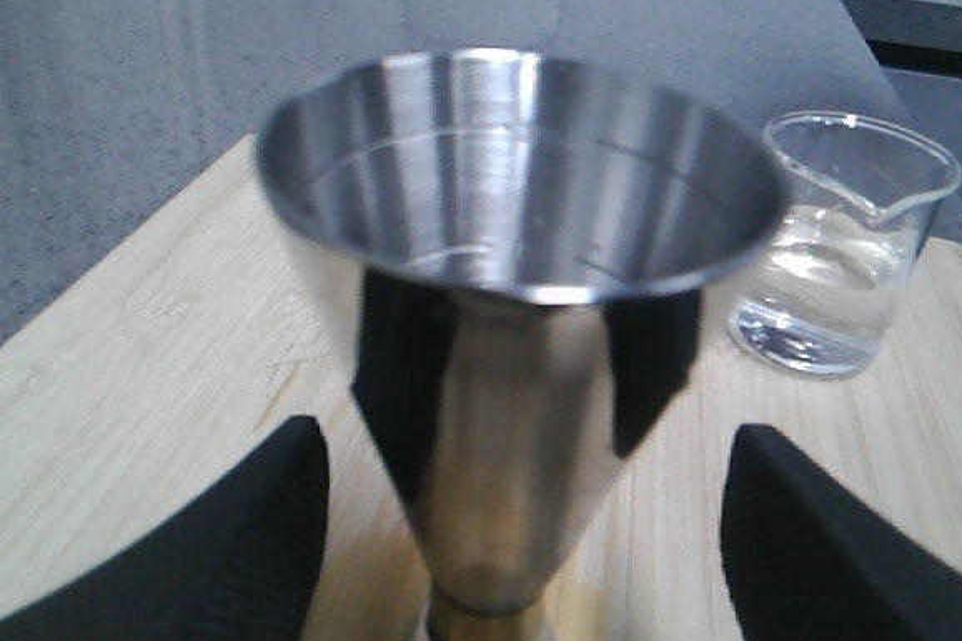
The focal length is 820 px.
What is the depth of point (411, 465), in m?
0.077
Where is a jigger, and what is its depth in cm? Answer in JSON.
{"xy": [526, 230], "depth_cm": 9.6}
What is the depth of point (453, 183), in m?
0.092
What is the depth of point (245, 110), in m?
0.382
